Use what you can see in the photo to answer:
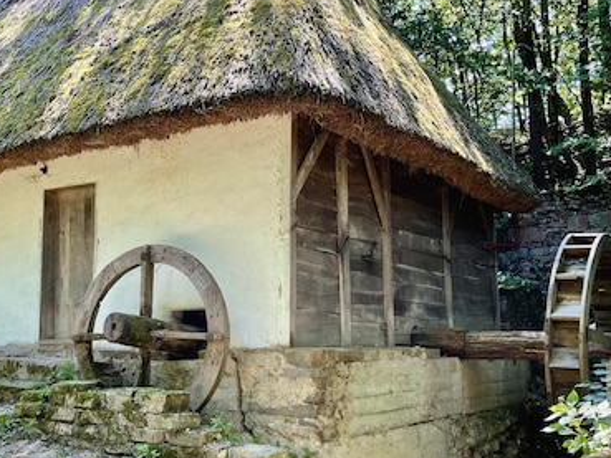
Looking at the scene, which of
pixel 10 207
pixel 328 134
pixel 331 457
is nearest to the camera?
pixel 331 457

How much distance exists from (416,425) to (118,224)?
322 centimetres

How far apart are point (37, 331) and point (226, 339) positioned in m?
2.71

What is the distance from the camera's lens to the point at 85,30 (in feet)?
23.9

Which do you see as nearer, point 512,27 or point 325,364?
point 325,364

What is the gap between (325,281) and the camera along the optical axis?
593cm

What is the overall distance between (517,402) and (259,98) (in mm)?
5444

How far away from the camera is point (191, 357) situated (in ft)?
19.0

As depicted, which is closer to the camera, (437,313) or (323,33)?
(323,33)

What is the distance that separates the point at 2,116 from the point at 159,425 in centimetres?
353

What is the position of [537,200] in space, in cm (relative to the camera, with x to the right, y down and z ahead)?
(277, -33, 902)

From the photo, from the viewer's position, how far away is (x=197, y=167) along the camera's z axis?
613 cm

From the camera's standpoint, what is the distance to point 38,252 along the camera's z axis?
7.12 metres

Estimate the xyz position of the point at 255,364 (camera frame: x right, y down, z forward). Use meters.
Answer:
(-0.38, 1.03, 5.40)

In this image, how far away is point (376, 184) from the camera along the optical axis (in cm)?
672

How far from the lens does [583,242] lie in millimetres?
7883

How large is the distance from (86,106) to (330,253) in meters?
2.38

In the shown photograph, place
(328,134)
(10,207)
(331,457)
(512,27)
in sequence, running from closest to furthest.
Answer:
1. (331,457)
2. (328,134)
3. (10,207)
4. (512,27)

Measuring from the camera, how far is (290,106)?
16.8ft

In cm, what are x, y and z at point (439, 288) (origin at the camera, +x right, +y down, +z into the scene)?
(141, 64, 782)

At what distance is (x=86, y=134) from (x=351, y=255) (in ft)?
8.11

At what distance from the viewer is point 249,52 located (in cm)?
530
